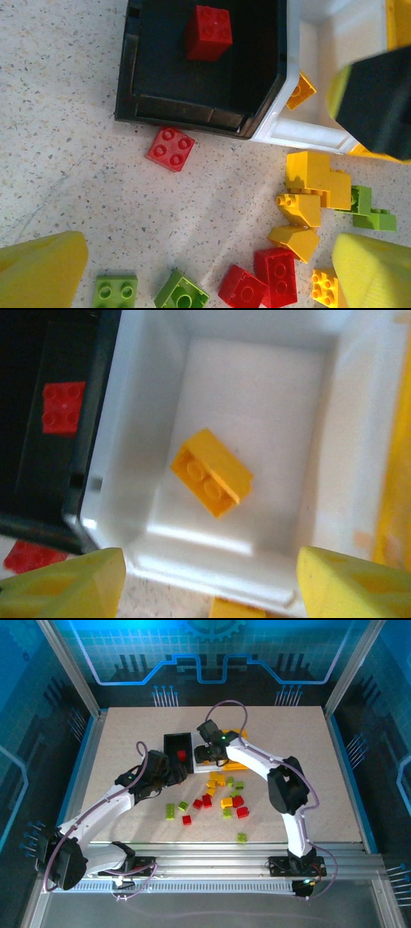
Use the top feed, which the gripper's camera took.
Input: how far r the fingers from the black bin @ (x=192, y=107)
In cm, please. Reply in plain English.
Output: Measured at the fingertips, my distance to the black bin @ (x=192, y=107) is 13 centimetres.
Input: What is the lateral distance, with direction, from the gripper tips to the red brick @ (x=170, y=149)? In cm, please. Reply in plain English.
Output: To be in line with the red brick @ (x=170, y=149), the fingertips should slide 3 centimetres left.
Input: Robot self-check: advance 5.3 centimetres in gripper direction; still short of the red brick @ (x=170, y=149)? (yes/no)
Output: yes
